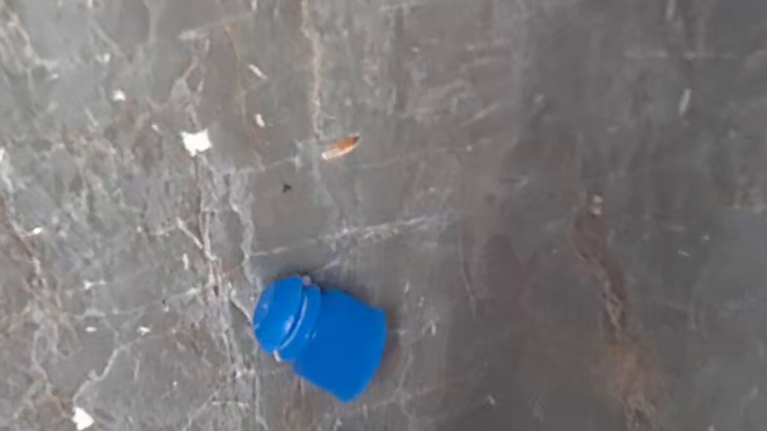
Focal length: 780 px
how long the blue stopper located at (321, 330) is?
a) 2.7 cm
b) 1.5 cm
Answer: a
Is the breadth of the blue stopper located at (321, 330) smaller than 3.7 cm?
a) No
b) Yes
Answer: b
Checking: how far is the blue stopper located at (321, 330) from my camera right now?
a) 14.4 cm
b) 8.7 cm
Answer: a
